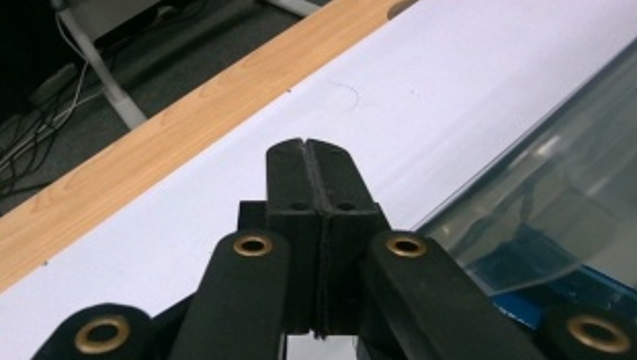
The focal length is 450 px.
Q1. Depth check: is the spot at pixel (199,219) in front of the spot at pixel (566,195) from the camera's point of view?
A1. no

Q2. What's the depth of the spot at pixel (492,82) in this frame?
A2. 29.4 cm

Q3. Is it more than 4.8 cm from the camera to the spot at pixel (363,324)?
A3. yes

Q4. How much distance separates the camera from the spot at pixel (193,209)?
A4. 26.7 cm

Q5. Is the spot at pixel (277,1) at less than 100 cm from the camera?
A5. no

